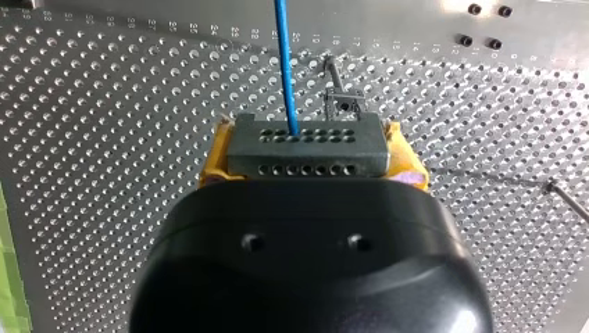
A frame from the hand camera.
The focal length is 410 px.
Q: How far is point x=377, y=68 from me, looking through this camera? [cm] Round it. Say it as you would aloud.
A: forty-three centimetres
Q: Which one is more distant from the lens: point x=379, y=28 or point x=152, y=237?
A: point x=152, y=237
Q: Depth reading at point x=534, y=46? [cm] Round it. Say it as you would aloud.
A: forty-one centimetres
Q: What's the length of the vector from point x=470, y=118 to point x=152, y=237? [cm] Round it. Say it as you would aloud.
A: forty-one centimetres
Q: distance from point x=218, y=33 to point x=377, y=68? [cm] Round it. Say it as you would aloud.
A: sixteen centimetres
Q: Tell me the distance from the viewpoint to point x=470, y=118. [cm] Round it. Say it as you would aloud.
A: forty-five centimetres
